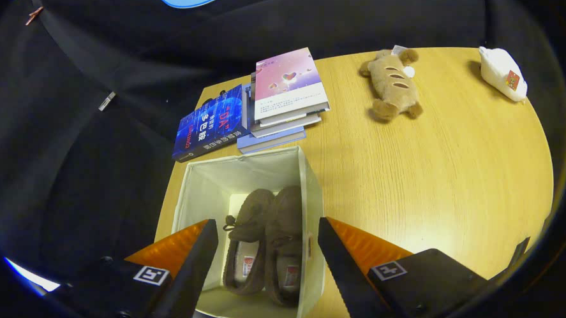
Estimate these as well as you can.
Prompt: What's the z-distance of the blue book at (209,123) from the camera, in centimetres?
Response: 54.2

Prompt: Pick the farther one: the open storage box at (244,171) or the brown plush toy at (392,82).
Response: brown plush toy

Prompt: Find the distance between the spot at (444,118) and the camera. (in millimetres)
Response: 377

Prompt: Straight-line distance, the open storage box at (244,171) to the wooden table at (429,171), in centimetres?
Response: 35.4

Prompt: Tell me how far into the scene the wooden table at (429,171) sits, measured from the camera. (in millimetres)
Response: 345

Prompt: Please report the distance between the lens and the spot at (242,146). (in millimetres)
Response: 479

